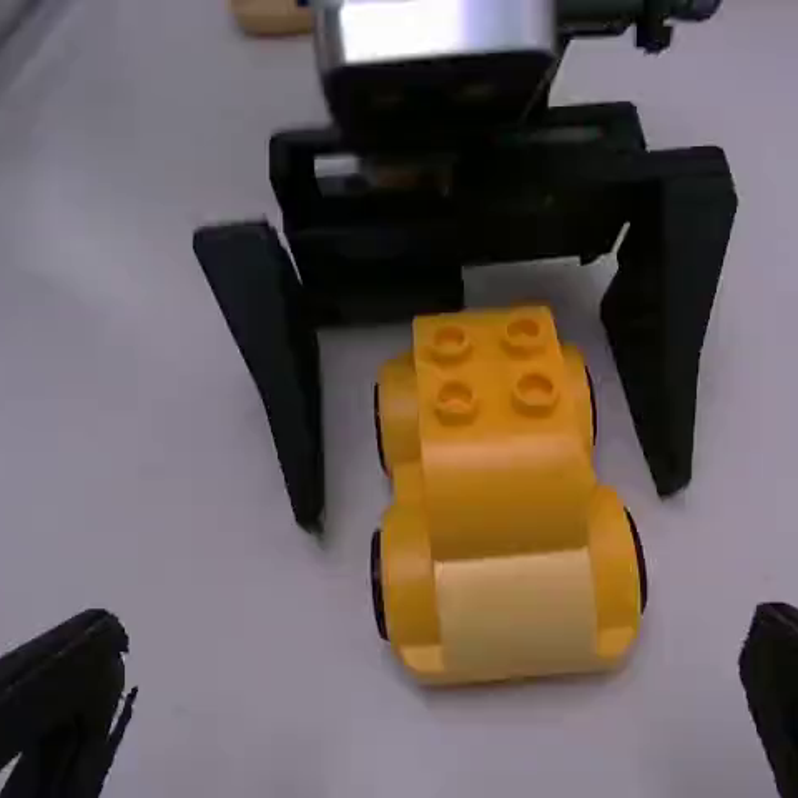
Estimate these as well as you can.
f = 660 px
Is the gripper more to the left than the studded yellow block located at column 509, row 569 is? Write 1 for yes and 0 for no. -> 1
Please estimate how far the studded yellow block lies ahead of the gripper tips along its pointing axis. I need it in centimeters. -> 3.3
